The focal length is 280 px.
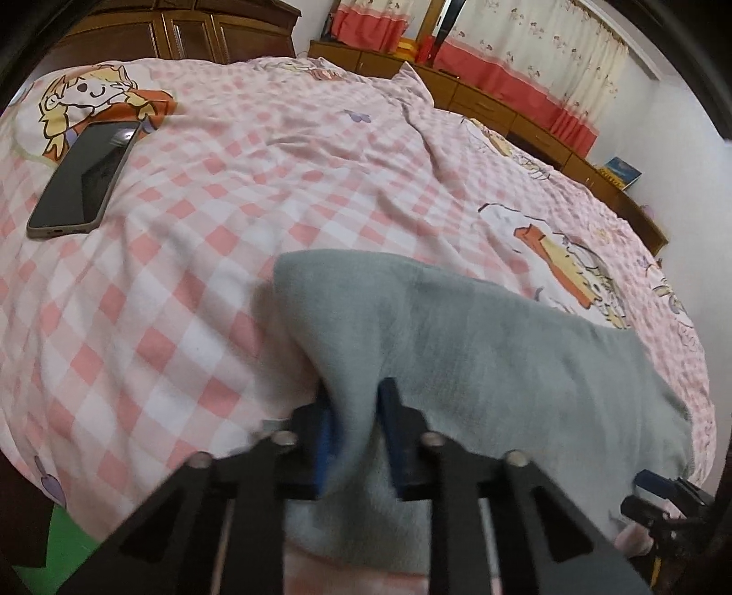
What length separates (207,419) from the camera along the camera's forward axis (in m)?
0.101

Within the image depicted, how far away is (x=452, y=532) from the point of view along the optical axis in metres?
0.044

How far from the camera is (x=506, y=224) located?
0.326 metres

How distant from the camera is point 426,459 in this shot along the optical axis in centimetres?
7.4

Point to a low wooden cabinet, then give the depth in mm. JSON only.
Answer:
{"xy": [494, 105], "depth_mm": 1528}

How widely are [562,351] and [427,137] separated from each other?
41.6 cm

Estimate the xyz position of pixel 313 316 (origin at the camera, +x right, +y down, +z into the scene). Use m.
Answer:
(-0.016, 0.002, 0.112)

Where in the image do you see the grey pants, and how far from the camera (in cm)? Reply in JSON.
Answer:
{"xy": [481, 347], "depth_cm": 13.7}

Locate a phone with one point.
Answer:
(84,176)

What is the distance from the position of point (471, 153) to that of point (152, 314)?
1.847 ft

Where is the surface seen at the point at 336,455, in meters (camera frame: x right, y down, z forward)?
(-0.007, 0.053, 0.096)

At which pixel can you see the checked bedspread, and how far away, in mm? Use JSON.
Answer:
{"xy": [219, 284], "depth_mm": 126}

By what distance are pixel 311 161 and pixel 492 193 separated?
29.0 centimetres

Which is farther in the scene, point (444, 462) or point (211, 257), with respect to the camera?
point (211, 257)

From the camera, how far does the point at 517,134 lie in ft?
5.369

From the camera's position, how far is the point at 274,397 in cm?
11.6

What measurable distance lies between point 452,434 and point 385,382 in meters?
0.042

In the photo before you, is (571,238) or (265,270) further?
(571,238)

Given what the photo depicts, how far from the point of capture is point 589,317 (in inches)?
8.60

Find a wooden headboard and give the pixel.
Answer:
(192,32)

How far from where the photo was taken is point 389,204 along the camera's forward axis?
0.210m

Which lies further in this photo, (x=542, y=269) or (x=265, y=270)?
(x=542, y=269)
